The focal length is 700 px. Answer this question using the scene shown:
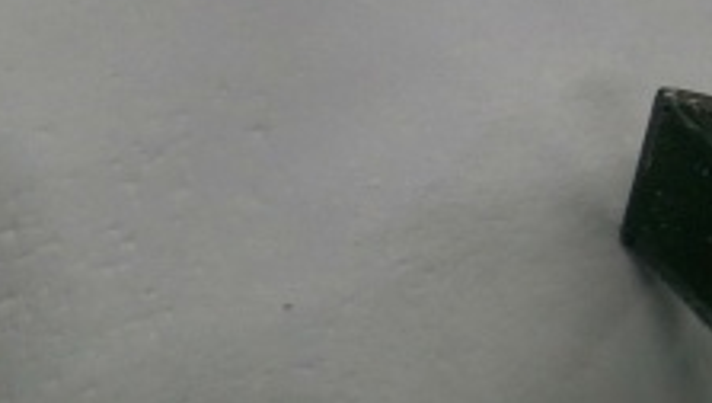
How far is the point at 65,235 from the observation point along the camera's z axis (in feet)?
0.384

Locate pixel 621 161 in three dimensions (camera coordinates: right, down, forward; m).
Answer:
(0.049, -0.008, 0.141)

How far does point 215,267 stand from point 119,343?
0.068ft

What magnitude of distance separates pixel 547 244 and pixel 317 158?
0.043 meters

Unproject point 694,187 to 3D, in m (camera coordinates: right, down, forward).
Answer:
(0.040, -0.002, 0.091)

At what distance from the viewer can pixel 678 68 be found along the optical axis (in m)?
0.143

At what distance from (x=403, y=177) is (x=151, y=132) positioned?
47 mm

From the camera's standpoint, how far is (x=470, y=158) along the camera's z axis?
0.432 feet

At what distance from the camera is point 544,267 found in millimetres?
131

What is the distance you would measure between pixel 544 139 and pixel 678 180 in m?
0.042

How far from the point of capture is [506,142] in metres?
0.133

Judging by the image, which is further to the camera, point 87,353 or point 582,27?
point 582,27

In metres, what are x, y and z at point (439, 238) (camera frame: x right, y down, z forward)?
(0.014, 0.006, 0.128)

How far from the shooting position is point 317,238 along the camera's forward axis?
0.125m

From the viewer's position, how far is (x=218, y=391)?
118 mm

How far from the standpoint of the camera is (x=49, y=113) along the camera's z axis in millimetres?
120

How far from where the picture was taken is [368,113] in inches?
5.10

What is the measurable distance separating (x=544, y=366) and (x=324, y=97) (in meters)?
0.060

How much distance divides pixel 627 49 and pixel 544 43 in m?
0.016
